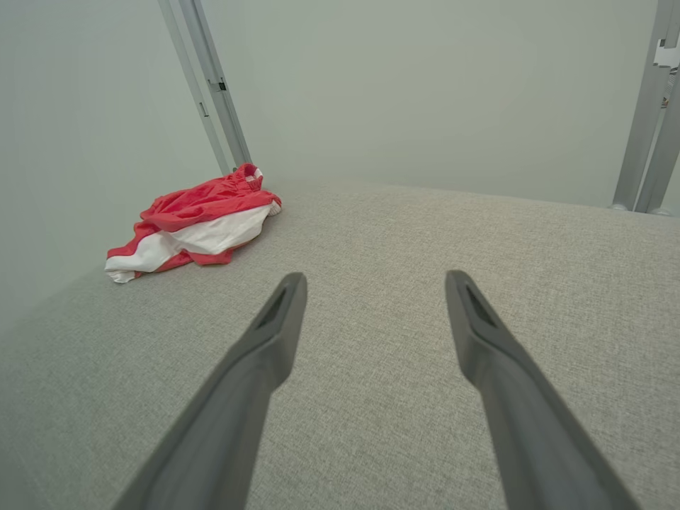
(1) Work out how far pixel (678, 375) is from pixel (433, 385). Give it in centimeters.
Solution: 14.0 centimeters
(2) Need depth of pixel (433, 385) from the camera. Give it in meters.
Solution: 0.215 meters
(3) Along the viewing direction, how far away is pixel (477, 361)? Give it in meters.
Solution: 0.080 meters
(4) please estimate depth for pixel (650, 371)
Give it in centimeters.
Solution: 18.9 centimeters
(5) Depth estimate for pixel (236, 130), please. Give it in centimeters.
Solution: 105.1 centimeters
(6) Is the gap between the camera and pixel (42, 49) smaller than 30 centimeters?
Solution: No
